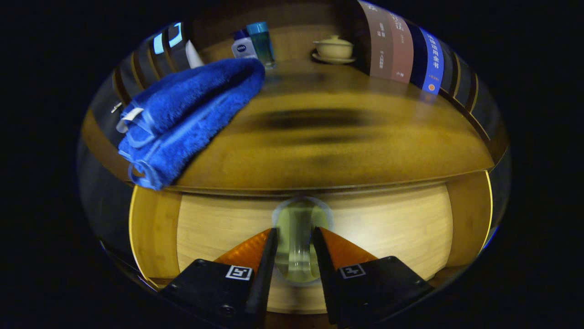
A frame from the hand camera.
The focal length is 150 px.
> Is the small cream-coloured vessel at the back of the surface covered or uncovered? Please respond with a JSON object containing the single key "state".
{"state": "covered"}
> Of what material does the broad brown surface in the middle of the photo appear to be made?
The broad brown surface appears to be made of wood.
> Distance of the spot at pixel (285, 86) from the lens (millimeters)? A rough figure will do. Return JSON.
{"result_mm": 166}
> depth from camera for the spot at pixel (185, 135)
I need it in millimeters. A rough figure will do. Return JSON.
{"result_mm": 95}
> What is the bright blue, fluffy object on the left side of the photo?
The bright blue, fluffy object appears to be a towel.
